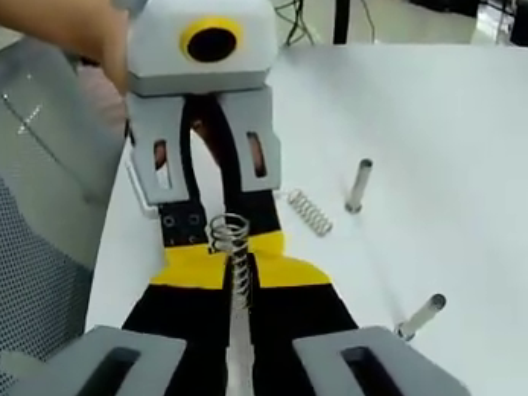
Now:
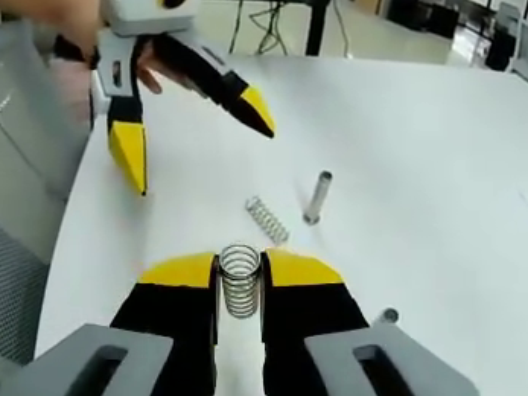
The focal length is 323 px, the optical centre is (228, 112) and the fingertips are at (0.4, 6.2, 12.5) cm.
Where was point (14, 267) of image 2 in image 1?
[56, 273]
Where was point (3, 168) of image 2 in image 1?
[40, 176]
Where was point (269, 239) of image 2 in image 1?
[312, 231]
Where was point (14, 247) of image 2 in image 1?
[55, 254]
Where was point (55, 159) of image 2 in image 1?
[91, 165]
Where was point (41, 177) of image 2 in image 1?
[79, 183]
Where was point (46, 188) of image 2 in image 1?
[84, 194]
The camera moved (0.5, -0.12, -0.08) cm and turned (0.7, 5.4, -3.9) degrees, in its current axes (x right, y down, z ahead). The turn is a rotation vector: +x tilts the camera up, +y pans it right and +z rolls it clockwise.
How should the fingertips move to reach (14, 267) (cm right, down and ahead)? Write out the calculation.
Match in image 1: (56, 273)
Lens distortion: too large to triangulate
Depth by eye: about 19.9 cm
Right of the camera: about -17.6 cm
Down from the camera: about 12.7 cm
Offset = (right, down, depth) - fingertips = (-17.6, 12.7, 19.9) - (0.4, 6.2, 12.5) = (-18.0, 6.5, 7.4) cm
Between the fingers? no
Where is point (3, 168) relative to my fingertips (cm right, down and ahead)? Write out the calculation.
Match in image 1: (40, 176)
Lens distortion: too large to triangulate
Depth by eye: about 23.3 cm
Right of the camera: about -20.0 cm
Down from the camera: about 5.0 cm
Offset = (right, down, depth) - fingertips = (-20.0, 5.0, 23.3) - (0.4, 6.2, 12.5) = (-20.4, -1.2, 10.8) cm
Between the fingers? no
